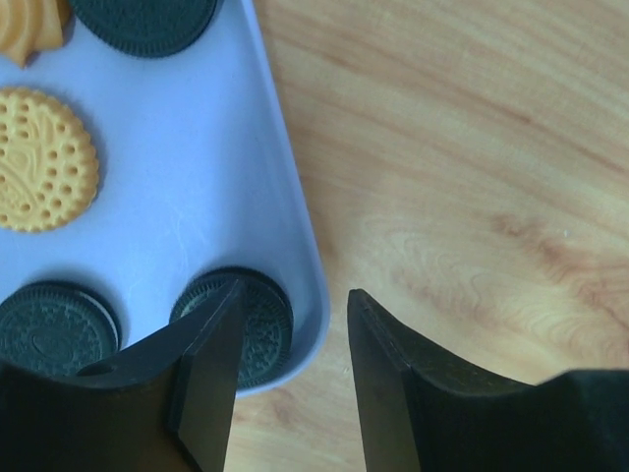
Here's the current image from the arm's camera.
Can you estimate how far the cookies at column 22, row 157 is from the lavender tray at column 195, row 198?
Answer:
57 mm
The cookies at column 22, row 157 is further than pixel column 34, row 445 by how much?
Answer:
96 mm
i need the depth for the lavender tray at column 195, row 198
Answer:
152 mm
